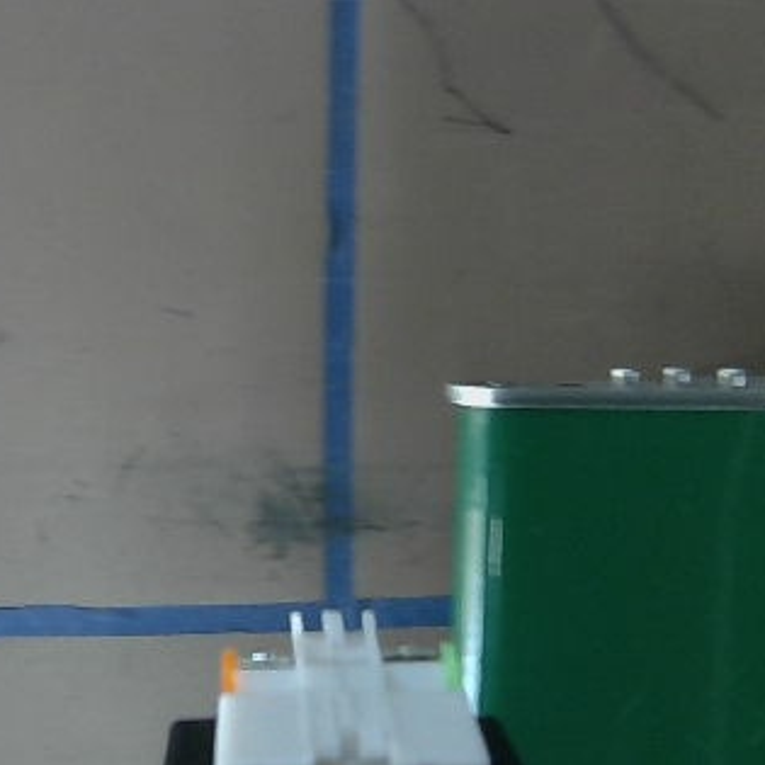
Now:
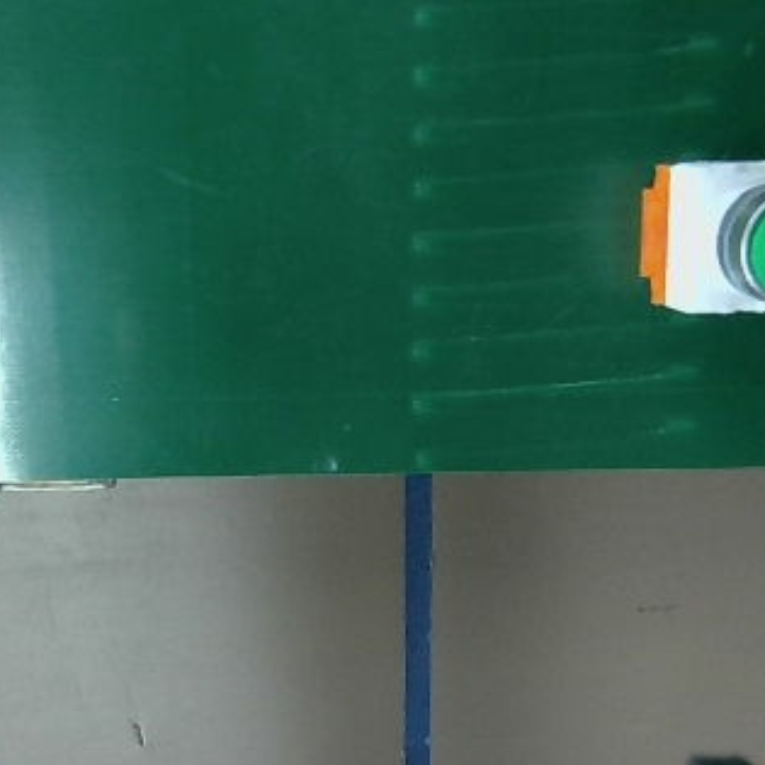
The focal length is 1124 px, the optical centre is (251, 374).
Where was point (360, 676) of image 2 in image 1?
out of view
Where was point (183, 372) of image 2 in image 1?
out of view
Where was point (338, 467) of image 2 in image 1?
out of view
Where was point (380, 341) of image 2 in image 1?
out of view
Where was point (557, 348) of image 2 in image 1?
out of view
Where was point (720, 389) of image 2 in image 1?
out of view
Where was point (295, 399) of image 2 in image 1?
out of view
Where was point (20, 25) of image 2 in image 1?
out of view
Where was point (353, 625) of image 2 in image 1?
out of view
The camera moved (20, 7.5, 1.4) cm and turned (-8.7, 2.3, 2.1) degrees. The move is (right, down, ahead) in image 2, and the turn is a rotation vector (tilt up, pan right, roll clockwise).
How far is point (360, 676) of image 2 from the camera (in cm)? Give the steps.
Same point in image 1: out of view, so can't triangulate
Estimated depth ≈ 41.0 cm
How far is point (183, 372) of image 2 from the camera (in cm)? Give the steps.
Same point in image 1: out of view, so can't triangulate
Estimated depth ≈ 31.3 cm
